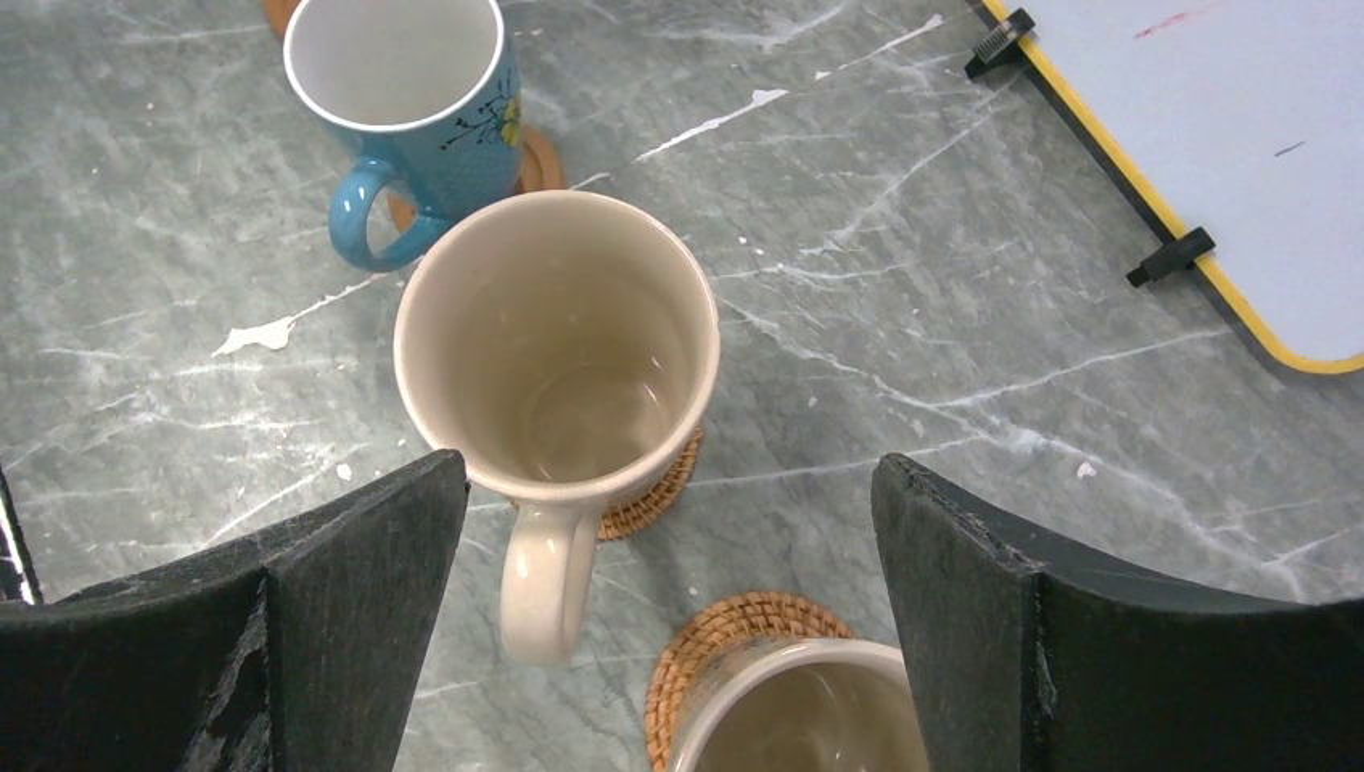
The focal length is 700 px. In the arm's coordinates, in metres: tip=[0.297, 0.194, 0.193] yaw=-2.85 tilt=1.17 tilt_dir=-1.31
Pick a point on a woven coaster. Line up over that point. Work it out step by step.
Woven coaster: at (755, 615)
Where the gripper would land: (661, 540)
Gap right in the image ≈ 0.042 m
Gap up in the image ≈ -0.033 m
Image right, in the arm's axes = (cos(yaw), sin(yaw)) = (cos(-2.85), sin(-2.85)) = (-0.958, -0.287)
Image up, in the arm's axes = (-sin(yaw), cos(yaw)) = (0.287, -0.958)
Move = gap right · image right + gap up · image up = 0.042 · (-0.958, -0.287) + (-0.033) · (0.287, -0.958) = (-0.050, 0.020) m
Target = tip + move = (0.297, 0.194) + (-0.050, 0.020) = (0.247, 0.214) m
Length of the move = √((-0.050)² + 0.020²) = 0.054 m
Lined up to begin with (within 0.02 m)? 0.054 ≥ 0.02, so no
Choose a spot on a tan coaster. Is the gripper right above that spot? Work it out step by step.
Tan coaster: at (542, 169)
Where the gripper would land: (661, 540)
Gap right in the image ≈ -0.065 m
Gap up in the image ≈ 0.190 m
Image right, in the arm's axes = (cos(yaw), sin(yaw)) = (cos(-2.85), sin(-2.85)) = (-0.958, -0.287)
Image up, in the arm's axes = (-sin(yaw), cos(yaw)) = (0.287, -0.958)
Move = gap right · image right + gap up · image up = -0.065 · (-0.958, -0.287) + 0.190 · (0.287, -0.958) = (0.117, -0.163) m
Target = tip + move = (0.297, 0.194) + (0.117, -0.163) = (0.414, 0.031) m
Length of the move = √(0.117² + (-0.163)²) = 0.201 m
Lined up (within 0.02 m)? 0.201 ≥ 0.02, so no
